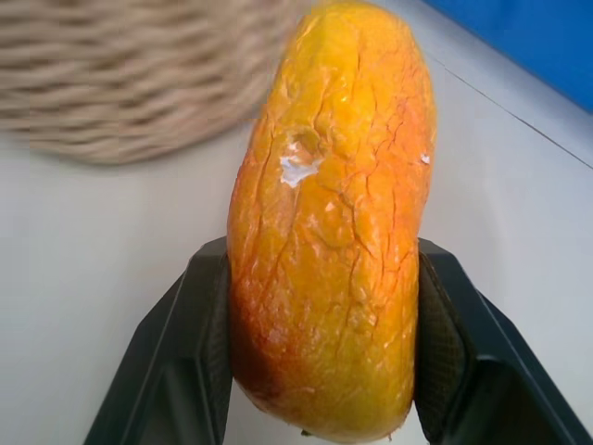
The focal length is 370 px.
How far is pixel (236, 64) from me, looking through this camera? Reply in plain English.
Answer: Along the camera's viewing axis, pixel (236, 64) is 14.4 cm out.
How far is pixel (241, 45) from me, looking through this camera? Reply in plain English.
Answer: Along the camera's viewing axis, pixel (241, 45) is 13.9 cm out.
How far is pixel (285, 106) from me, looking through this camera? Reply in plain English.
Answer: Along the camera's viewing axis, pixel (285, 106) is 7.2 cm out.
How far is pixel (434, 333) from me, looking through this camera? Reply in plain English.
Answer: Along the camera's viewing axis, pixel (434, 333) is 6.4 cm out.
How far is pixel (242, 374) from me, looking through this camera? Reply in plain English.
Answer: Along the camera's viewing axis, pixel (242, 374) is 7.0 cm out.
